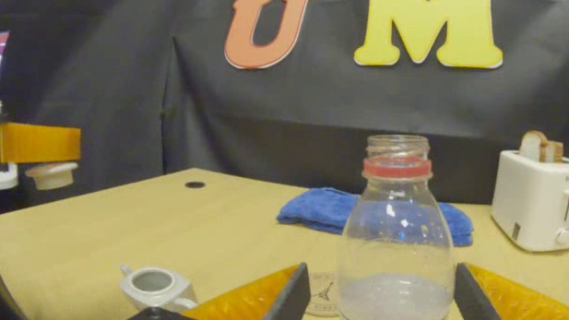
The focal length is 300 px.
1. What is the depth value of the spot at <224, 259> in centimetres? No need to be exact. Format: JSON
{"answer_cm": 39}
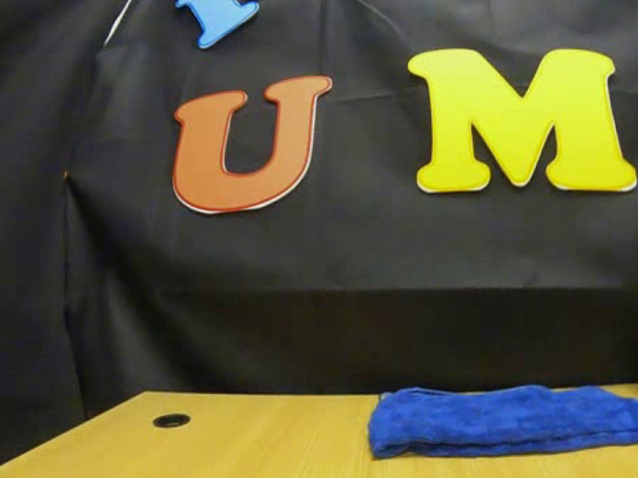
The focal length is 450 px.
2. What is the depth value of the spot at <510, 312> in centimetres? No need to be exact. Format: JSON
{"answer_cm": 57}
